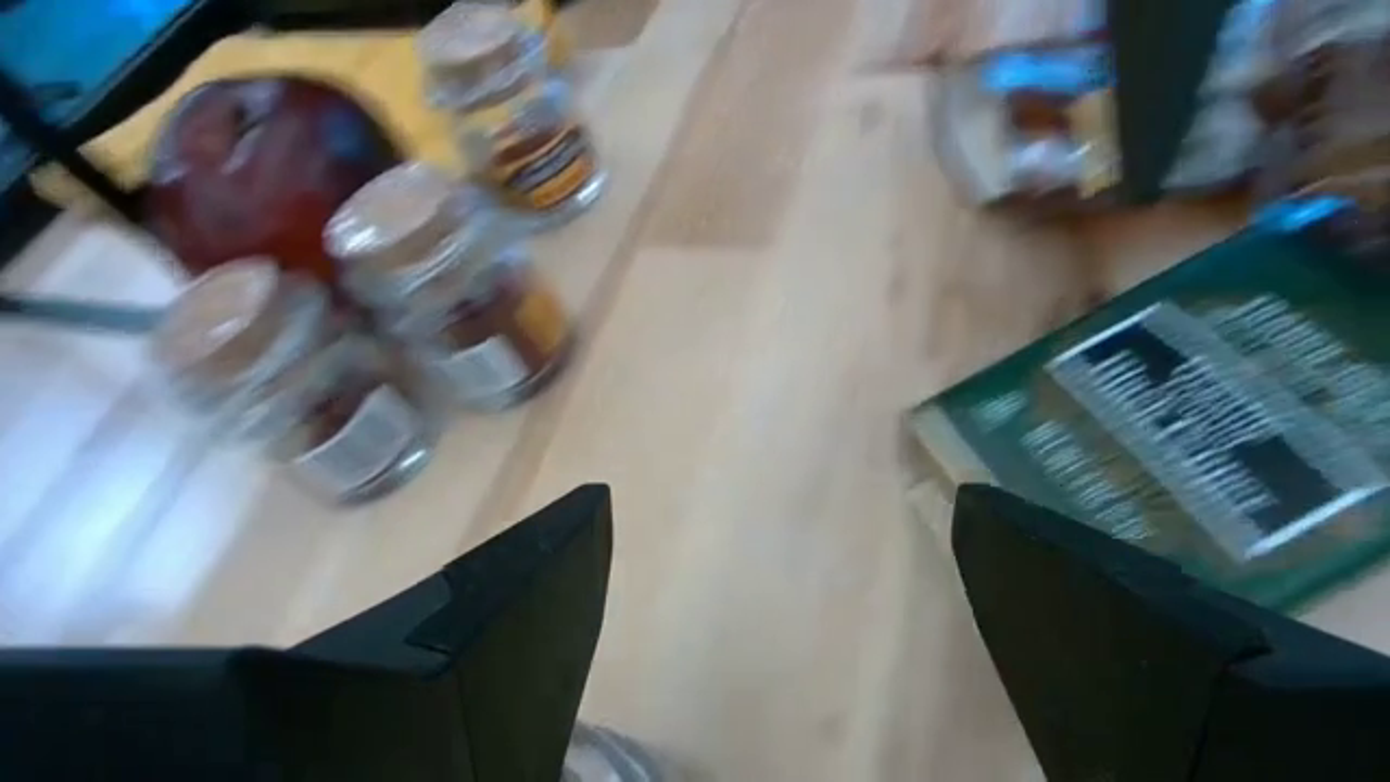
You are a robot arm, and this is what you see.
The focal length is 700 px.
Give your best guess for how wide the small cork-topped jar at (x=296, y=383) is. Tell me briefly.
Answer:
The breadth of the small cork-topped jar at (x=296, y=383) is about 0.03 m.
